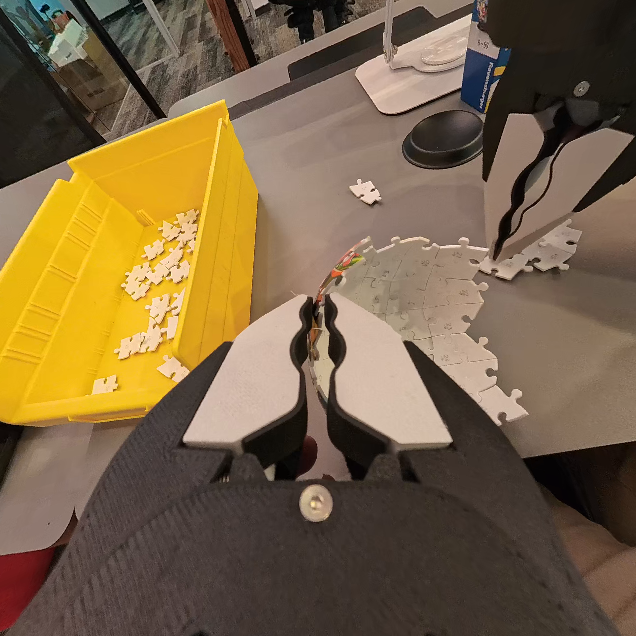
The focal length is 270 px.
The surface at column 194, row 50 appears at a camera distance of 289.0 centimeters.
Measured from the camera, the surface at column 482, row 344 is 17.9 centimeters away.
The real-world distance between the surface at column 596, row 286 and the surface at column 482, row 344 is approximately 10.7 centimeters.
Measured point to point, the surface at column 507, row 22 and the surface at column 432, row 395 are 12.0 centimeters apart.
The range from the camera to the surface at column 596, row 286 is 19.8 centimeters.
